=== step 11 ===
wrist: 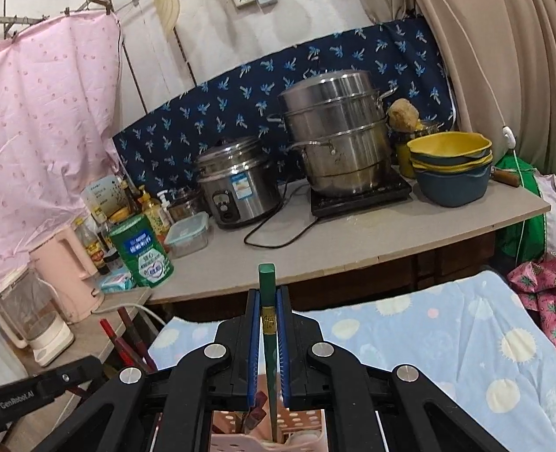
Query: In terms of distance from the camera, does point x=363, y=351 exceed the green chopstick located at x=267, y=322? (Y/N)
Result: Y.
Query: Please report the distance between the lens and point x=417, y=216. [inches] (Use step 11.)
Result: 23.8
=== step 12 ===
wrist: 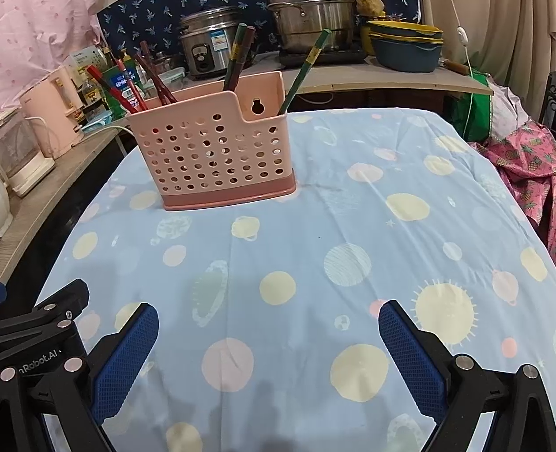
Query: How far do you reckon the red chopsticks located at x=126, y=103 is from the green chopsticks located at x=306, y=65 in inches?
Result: 7.9
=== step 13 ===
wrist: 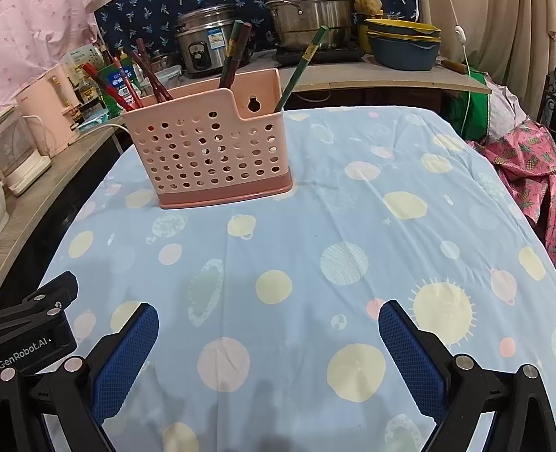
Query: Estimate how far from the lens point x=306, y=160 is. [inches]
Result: 15.2
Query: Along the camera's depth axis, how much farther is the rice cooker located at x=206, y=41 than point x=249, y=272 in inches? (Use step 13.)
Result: 18.9
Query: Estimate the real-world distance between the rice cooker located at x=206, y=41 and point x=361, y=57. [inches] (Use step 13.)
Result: 20.0
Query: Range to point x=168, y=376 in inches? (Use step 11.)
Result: 2.8
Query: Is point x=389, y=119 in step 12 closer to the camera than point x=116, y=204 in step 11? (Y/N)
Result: Y.
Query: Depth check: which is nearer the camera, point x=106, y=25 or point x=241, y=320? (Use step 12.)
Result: point x=241, y=320
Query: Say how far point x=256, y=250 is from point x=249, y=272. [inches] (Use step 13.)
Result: 1.0
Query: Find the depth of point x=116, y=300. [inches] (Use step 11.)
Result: 24.7
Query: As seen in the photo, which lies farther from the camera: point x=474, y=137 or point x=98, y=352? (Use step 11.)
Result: point x=474, y=137
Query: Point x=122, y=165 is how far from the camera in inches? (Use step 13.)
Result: 18.9
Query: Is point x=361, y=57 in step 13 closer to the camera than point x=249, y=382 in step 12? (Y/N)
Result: N.
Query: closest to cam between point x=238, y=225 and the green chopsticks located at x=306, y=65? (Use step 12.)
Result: green chopsticks located at x=306, y=65
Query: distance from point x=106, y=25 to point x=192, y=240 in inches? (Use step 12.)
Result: 52.7
